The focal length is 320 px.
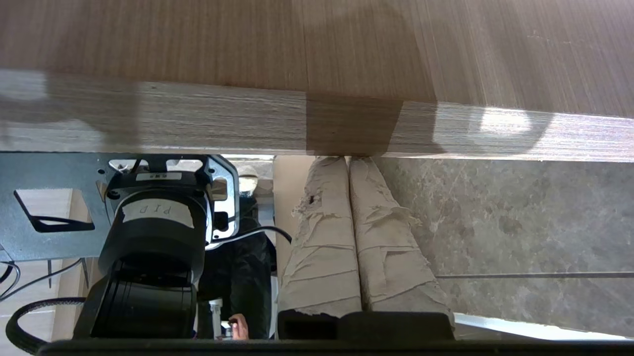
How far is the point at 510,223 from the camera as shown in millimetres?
566

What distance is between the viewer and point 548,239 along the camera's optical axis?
483mm

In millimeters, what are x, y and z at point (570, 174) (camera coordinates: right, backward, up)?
(365, -456, 5)

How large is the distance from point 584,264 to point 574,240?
0.033 m

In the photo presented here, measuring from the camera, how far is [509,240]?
566 mm

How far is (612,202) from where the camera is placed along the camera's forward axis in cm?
39.6

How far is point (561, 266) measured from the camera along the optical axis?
45.9 cm

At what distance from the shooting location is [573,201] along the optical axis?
0.447 metres

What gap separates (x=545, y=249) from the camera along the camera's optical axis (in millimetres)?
488

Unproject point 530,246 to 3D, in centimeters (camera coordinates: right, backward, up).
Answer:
(34.9, -51.7, -11.1)

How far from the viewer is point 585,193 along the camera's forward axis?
0.430m

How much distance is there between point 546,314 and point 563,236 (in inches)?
4.89

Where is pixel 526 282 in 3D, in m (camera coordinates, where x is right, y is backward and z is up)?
(0.346, -0.523, -0.172)

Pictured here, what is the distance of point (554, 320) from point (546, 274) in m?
0.065

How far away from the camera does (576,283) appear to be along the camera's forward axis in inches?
17.15
